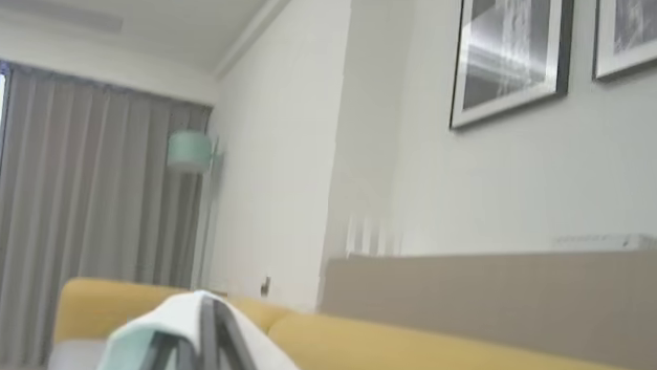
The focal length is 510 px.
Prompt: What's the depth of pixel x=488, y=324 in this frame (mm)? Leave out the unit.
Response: 1286

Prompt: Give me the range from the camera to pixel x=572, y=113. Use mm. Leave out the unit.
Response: 1590

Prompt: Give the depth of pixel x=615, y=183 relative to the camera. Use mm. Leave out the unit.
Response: 1433

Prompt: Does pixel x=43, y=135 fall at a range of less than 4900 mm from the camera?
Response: yes

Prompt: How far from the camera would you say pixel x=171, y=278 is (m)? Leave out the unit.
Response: 3.499

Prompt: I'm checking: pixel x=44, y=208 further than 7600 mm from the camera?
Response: no

